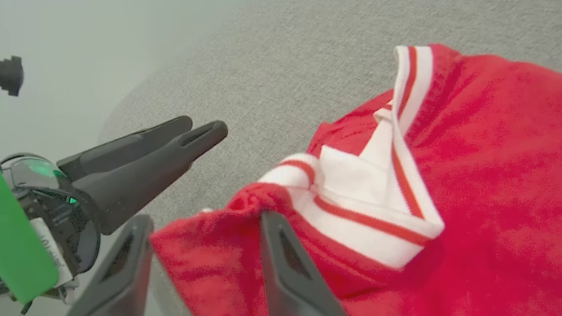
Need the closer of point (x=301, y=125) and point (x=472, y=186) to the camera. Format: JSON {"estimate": "point (x=472, y=186)"}
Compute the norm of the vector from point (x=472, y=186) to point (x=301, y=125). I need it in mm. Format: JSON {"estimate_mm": 97}
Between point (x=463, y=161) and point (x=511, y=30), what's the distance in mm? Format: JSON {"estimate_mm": 93}
